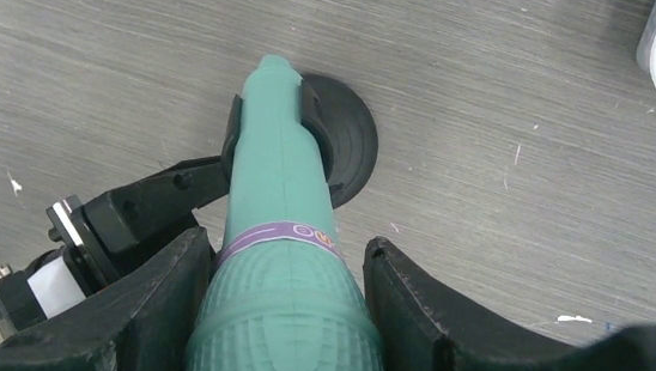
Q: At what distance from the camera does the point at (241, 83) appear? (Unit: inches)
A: 16.6 in.
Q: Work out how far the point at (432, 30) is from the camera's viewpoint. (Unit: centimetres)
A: 40.9 cm.
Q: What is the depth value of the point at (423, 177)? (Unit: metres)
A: 0.428 m.
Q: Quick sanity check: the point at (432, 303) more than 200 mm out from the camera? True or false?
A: False.
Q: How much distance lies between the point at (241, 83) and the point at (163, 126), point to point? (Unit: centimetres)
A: 7.6 cm.
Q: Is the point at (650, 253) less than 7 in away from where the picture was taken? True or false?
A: False.
